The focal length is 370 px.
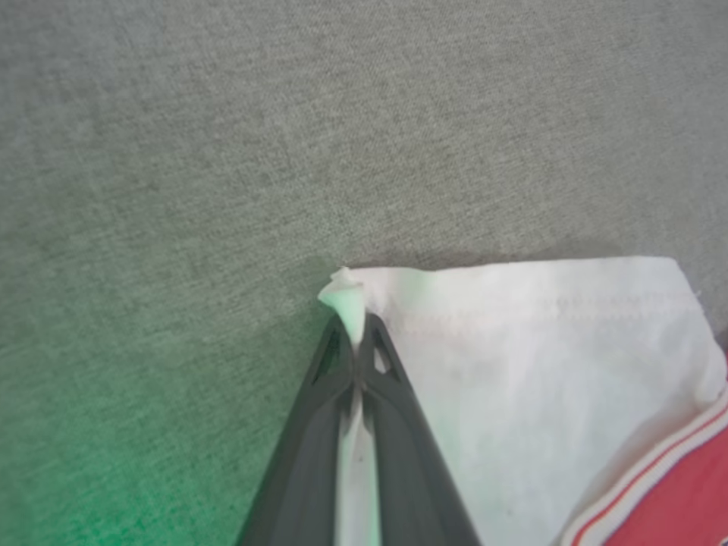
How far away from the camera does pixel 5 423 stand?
63mm

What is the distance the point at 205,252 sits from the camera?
7.7cm

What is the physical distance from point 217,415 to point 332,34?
93mm

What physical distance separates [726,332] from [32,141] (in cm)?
24.8

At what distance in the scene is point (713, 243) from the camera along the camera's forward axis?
0.157 m

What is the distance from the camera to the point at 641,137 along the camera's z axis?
0.457ft

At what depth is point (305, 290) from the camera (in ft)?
0.279

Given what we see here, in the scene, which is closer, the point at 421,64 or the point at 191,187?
the point at 191,187

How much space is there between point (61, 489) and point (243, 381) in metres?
0.039

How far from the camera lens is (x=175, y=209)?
7.6cm

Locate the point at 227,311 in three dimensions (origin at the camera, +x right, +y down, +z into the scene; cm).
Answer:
(-2.9, 0.8, 7.8)

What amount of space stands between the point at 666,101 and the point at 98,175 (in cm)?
19.9

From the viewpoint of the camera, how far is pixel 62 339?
0.220ft

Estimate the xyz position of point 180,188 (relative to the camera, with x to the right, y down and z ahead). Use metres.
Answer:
(-0.038, -0.017, 0.077)

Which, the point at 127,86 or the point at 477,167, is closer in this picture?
the point at 127,86

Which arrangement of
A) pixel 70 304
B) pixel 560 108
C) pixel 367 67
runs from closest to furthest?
pixel 70 304 → pixel 367 67 → pixel 560 108

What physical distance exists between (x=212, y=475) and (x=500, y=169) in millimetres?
109

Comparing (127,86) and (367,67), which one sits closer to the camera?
(127,86)

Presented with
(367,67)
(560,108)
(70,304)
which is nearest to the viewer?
(70,304)

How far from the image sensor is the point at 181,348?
75mm

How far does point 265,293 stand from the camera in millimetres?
82

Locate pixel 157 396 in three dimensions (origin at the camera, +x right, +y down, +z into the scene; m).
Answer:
(-0.041, 0.025, 0.072)

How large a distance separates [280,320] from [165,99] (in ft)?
0.171
